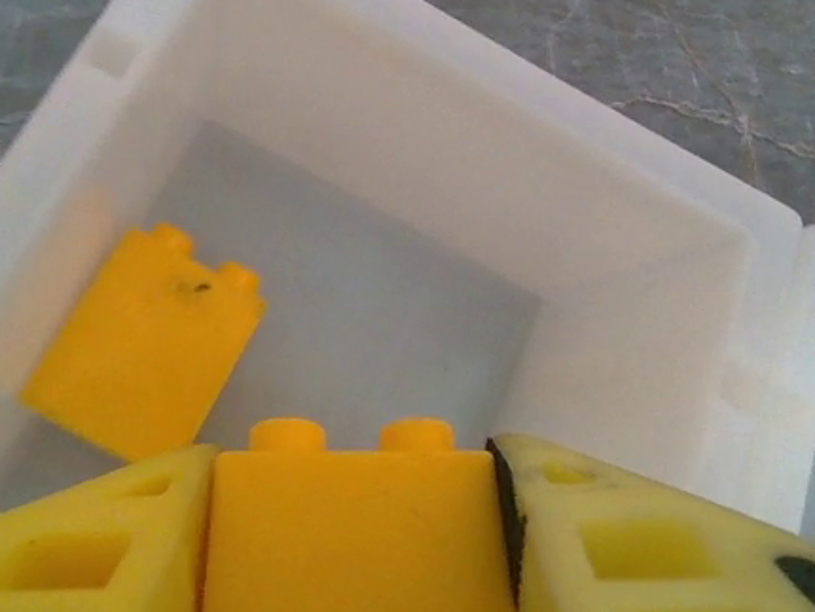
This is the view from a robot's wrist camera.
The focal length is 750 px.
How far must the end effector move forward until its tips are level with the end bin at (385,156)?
8.0 cm in the pointing direction.
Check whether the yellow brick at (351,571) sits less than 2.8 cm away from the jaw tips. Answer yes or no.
Yes.
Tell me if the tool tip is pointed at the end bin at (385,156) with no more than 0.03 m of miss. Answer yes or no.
Yes.
